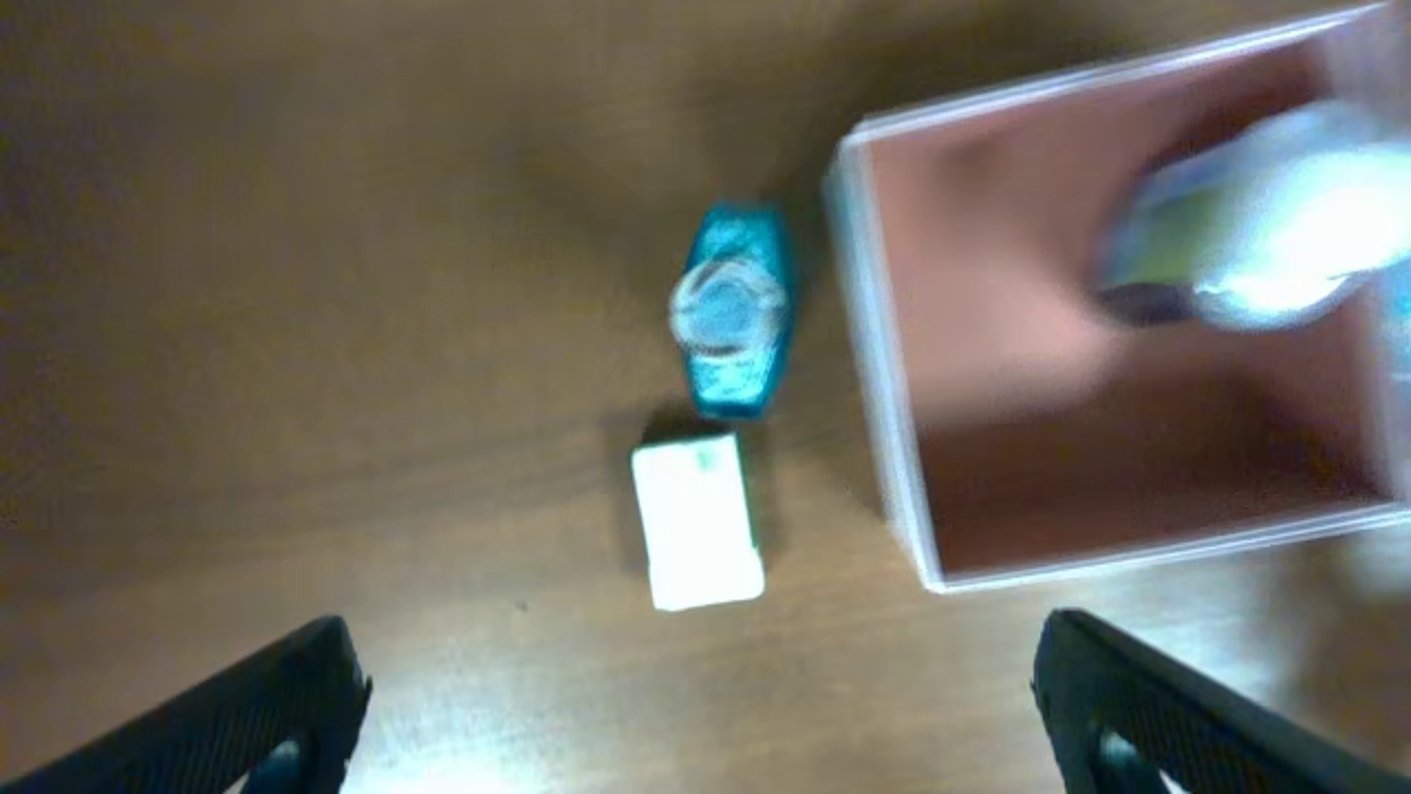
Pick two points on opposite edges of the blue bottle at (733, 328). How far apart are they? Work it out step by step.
Real size ≈ 7.7 cm
Opposite edges: (733, 206), (733, 417)
Apparent size = 417 - 206 = 211 px
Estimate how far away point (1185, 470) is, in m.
0.369
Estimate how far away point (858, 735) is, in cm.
40.4
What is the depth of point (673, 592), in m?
0.376
